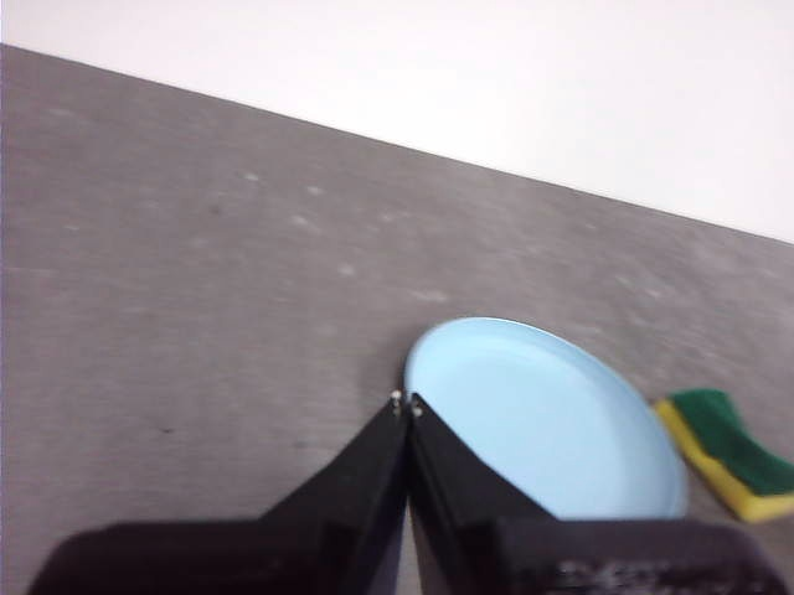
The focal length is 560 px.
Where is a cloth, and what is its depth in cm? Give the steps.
Location: (731, 450)
Endpoints: (702, 477), (748, 434)
Size in pixels = sqrt((748 - 702)**2 + (477 - 434)**2) = 63 px
Real size ~ 4.8 cm
Depth = focal length * real size / size in pixels = 560 * 4.8 / 63 = 42.7 cm
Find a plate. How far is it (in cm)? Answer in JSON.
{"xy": [544, 427], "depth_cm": 40.9}
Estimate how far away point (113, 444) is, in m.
0.293
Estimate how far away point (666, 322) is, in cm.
62.4
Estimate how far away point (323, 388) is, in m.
0.374
